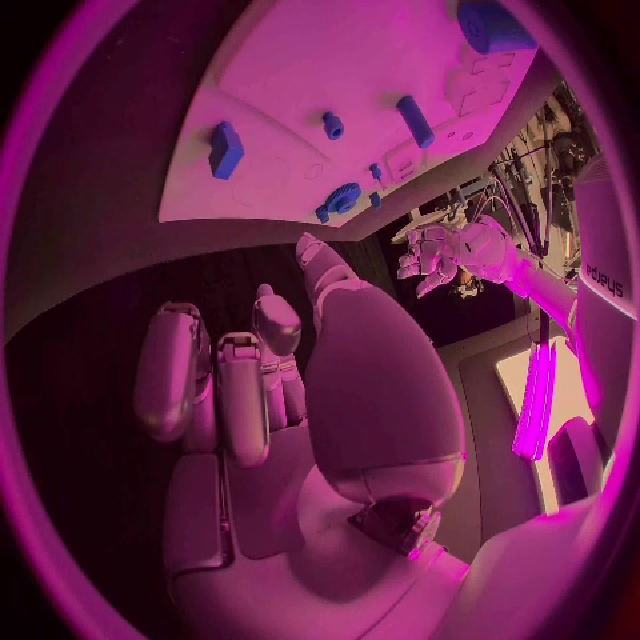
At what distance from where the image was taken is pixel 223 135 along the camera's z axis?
0.253 feet

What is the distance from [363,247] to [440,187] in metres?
1.516

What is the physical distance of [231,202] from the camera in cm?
15.8

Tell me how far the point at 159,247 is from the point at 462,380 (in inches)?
110.56

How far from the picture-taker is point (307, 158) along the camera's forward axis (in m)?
0.151

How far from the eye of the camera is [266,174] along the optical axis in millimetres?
147

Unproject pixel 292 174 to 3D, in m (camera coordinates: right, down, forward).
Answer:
(-0.023, -0.122, 0.165)

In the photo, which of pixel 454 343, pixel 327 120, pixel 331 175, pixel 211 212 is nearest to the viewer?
pixel 327 120

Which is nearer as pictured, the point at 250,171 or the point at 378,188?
the point at 250,171

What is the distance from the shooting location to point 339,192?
0.780ft

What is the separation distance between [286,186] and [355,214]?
10.01 inches

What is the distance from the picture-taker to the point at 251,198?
17.0 cm

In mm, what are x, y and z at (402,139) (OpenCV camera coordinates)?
(109, -181, 167)

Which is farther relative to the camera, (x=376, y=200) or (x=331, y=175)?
(x=376, y=200)

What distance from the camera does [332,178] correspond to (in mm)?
207

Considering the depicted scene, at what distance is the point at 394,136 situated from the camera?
158 mm

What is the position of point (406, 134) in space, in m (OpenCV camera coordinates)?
(0.111, -0.181, 0.158)

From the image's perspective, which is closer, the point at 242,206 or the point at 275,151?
the point at 275,151

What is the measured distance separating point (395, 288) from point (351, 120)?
2.846 meters

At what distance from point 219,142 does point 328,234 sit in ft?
1.349

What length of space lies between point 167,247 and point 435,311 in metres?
3.281

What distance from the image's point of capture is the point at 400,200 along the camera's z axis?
435 millimetres

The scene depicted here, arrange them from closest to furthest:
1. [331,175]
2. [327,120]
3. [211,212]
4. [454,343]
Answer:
1. [327,120]
2. [211,212]
3. [331,175]
4. [454,343]
